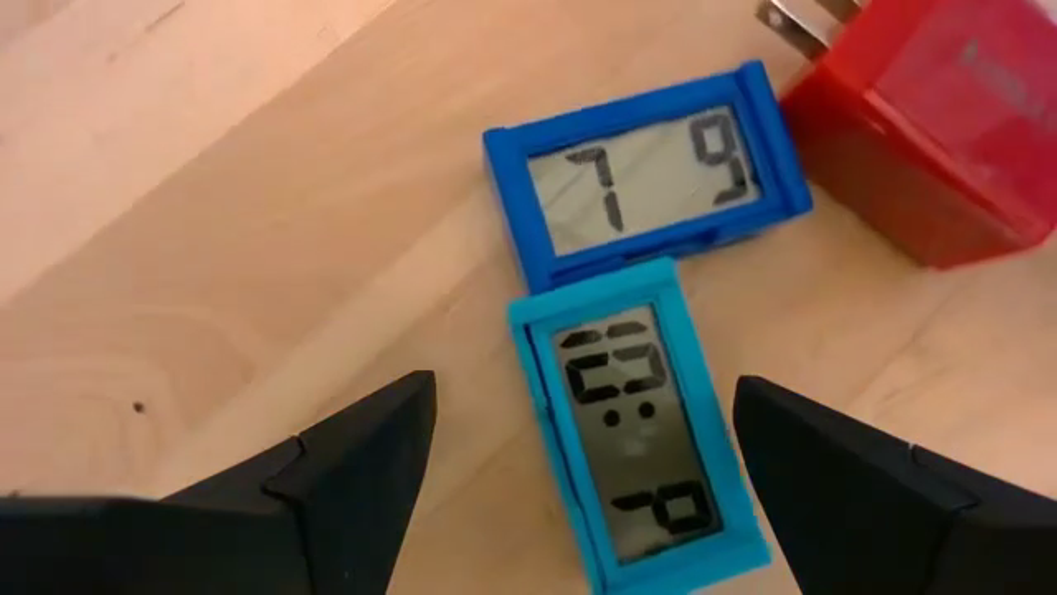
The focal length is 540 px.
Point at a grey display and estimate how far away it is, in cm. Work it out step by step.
Position in the image: (644, 461)
Edge pixels: (599, 322), (670, 545)
Size in the image = √((670 − 599)² + (545 − 322)²) = 234 px
Real size ≈ 4.5 cm
Distance = focal length × real size / size in the image = 540 × 4.5 / 234 = 10.4 cm
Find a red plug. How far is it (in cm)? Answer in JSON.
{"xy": [919, 108], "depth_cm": 10.2}
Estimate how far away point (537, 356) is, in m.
0.105
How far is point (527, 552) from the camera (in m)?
0.111
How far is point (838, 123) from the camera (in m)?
0.109
